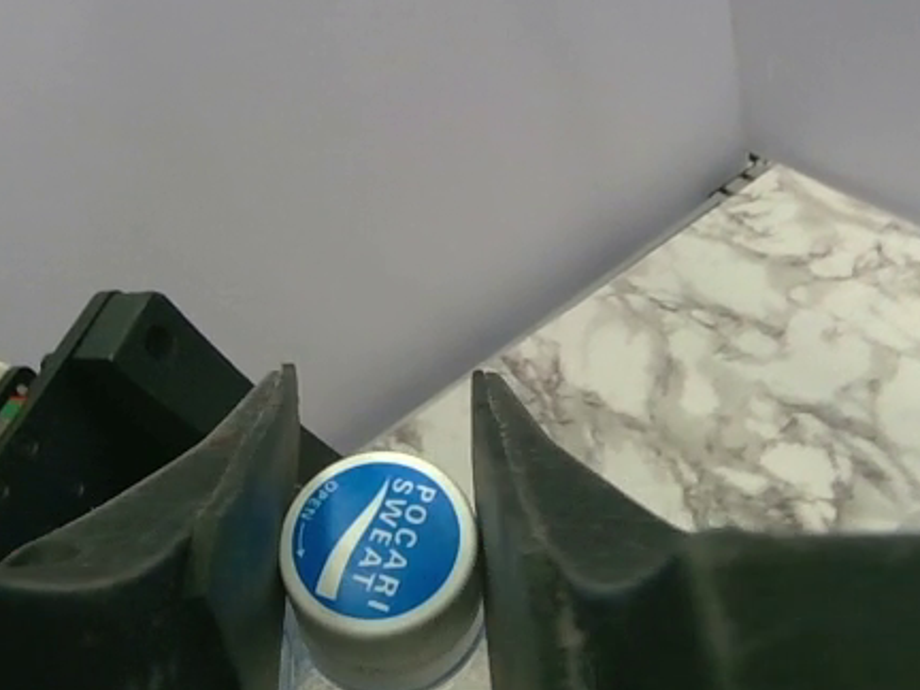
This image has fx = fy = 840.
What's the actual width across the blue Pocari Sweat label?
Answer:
Around 24 mm, I'd say.
